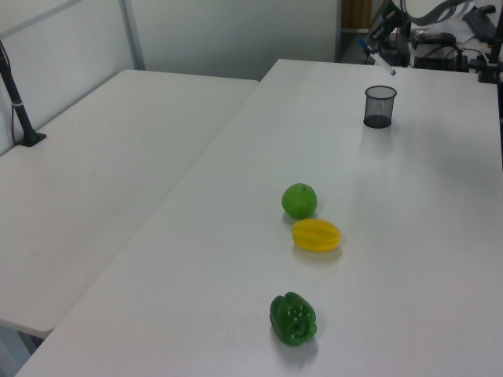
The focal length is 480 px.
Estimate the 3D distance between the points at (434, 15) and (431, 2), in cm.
2.8
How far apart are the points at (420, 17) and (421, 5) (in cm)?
2.6
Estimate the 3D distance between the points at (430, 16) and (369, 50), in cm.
30.6
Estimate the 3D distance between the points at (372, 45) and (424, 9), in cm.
27.4
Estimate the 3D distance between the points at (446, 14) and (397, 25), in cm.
19.2
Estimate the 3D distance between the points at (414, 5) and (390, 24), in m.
0.193
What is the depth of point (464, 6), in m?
1.067
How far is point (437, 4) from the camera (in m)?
1.012
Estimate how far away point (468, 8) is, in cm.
108.2
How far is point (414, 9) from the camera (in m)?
1.046
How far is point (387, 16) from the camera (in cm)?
122.4
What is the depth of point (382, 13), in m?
1.241
